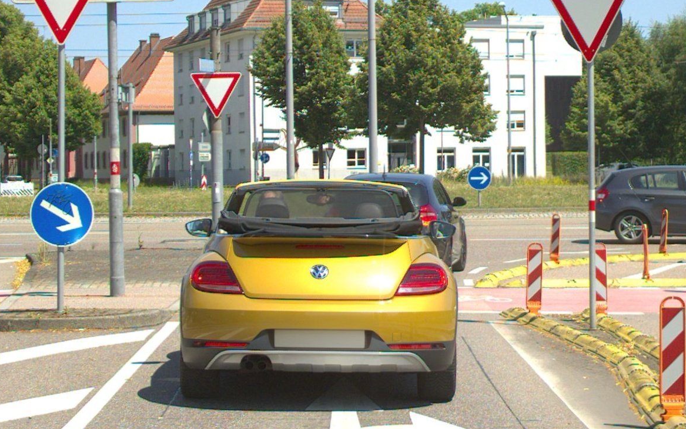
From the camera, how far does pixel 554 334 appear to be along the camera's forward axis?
18626mm

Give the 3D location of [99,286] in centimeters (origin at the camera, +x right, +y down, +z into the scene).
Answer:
(-303, 89, 2510)

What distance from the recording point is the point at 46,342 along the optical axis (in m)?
17.2

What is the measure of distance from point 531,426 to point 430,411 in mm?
768

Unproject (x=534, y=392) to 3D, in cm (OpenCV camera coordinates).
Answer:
(131, 121, 1375)

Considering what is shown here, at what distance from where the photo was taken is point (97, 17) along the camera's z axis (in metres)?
18.7

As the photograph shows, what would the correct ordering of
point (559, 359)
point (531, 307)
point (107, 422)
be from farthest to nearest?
point (531, 307) > point (559, 359) > point (107, 422)

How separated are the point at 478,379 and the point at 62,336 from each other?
4.87 metres

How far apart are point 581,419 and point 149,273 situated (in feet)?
47.7

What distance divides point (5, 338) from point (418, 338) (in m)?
6.37

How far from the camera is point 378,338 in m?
12.0

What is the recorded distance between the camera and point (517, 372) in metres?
15.1

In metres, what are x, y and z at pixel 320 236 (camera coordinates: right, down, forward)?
(-0.14, 0.14, 12.68)

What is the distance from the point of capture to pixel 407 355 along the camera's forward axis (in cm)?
1230

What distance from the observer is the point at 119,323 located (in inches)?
719

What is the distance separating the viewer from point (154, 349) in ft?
54.1

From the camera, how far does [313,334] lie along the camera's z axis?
12315 millimetres

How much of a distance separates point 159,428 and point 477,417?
79.5 inches

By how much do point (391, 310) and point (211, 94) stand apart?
70.1 ft

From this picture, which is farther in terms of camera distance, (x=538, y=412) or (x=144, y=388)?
(x=144, y=388)

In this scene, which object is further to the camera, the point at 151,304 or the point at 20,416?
the point at 151,304

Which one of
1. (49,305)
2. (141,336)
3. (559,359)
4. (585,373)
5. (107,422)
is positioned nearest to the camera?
(107,422)

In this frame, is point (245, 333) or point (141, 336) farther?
point (141, 336)
